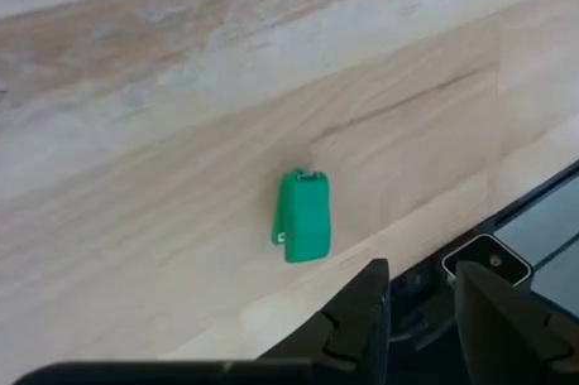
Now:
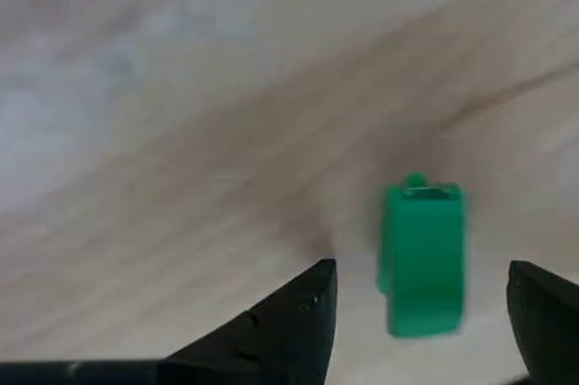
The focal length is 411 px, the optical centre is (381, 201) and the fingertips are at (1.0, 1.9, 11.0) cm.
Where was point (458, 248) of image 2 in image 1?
[327, 209]
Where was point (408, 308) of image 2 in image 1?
[300, 245]
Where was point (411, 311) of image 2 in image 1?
[301, 246]
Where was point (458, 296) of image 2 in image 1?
[328, 237]
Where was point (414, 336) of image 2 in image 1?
[300, 261]
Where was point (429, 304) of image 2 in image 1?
[312, 242]
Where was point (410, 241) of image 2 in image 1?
[301, 206]
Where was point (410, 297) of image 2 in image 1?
[301, 238]
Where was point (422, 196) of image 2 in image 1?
[306, 179]
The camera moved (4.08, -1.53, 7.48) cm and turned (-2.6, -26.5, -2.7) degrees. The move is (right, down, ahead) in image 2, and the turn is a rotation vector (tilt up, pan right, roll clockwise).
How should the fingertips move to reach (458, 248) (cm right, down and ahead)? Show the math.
In image 1: (327, 209)
Lens distortion: small
Corrected for the turn = (327, 209) rotated by (2.6, 26.5, 2.7) degrees = (523, 192)
Disparity in x = 523 − 458 = 65 px
Pixels from centre = 523 − 381 = 142 px
Depth = (focal length × move right − pixels from centre × move ahead) / disparity = (411 × 4.08 − 142 × 7.48) / 65 = (1676.88 − 1062.16) / 65 = 614.72 / 65 = 9.5 cm
Right of the camera = (x − centre x) × depth / focal length = (458 − 381) × 9.5 / 411 = 1.8 cm
Down from the camera = (y − centre y) × depth / focal length = (248 − 201) × 9.5 / 411 = 1.1 cm
Offset = (right, down, depth) − fingertips = (1.8, 1.1, 9.5) − (1.0, 1.9, 11.0) = (0.8, -0.8, -1.5) cm
Would closing now pinch that exact spot? maybe
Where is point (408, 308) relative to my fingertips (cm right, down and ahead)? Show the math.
In image 1: (300, 245)
Lens distortion: small
Corrected for the turn = (300, 245) rotated by (2.6, 26.5, 2.7) degrees = (492, 227)
Disparity in x = 492 − 408 = 84 px
Pixels from centre = 492 − 381 = 111 px
Depth = (focal length × move right − pixels from centre × move ahead) / disparity = (411 × 4.08 − 111 × 7.48) / 84 = (1676.88 − 830.28) / 84 = 846.6 / 84 = 10.1 cm
Right of the camera = (x − centre x) × depth / focal length = (408 − 381) × 10.1 / 411 = 0.7 cm
Down from the camera = (y − centre y) × depth / focal length = (308 − 201) × 10.1 / 411 = 2.6 cm
Offset = (right, down, depth) − fingertips = (0.7, 2.6, 10.1) − (1.0, 1.9, 11.0) = (-0.3, 0.7, -0.9) cm
Would closing now pinch that exact spot? yes
